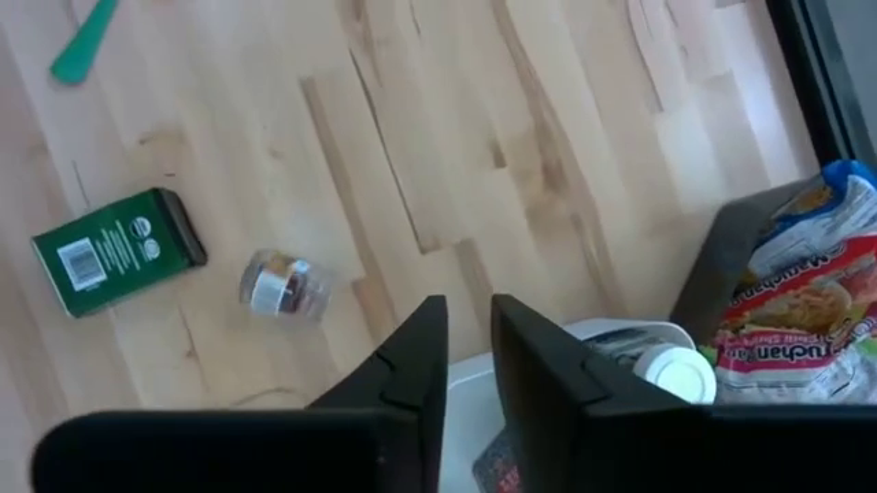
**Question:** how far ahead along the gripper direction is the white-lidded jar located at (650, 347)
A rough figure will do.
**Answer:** 13 cm

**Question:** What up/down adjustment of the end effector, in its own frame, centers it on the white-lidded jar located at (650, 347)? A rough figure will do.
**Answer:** 9 cm down

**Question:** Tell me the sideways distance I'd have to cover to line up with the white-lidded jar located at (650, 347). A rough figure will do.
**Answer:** 11 cm right

